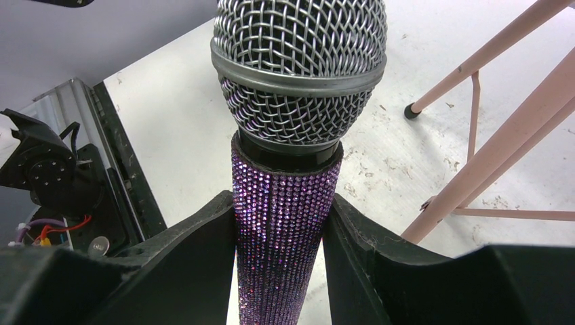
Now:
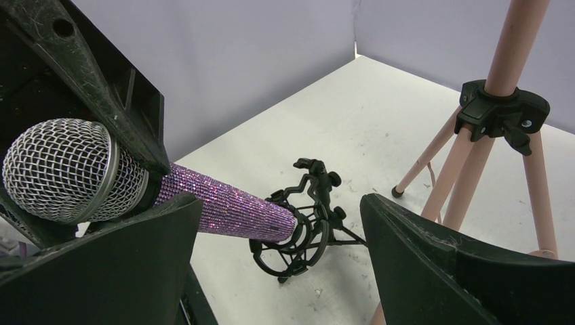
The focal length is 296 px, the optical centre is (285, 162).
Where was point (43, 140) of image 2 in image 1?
moved
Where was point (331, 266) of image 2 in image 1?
hidden
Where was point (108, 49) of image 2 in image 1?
moved
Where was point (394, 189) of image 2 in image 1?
[409, 108]
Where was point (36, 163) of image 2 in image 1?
moved
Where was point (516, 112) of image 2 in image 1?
out of view
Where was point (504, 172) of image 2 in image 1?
hidden
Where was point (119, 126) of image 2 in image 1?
moved
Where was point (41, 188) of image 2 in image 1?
moved
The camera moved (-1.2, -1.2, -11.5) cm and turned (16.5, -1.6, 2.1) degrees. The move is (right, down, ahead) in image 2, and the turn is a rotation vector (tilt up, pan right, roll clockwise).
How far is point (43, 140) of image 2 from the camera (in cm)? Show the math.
Same point in image 1: it moved, so can't triangulate
Depth ≈ 12.5 cm
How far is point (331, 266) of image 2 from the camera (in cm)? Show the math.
Same point in image 1: hidden, so can't triangulate
Depth ≈ 46.3 cm
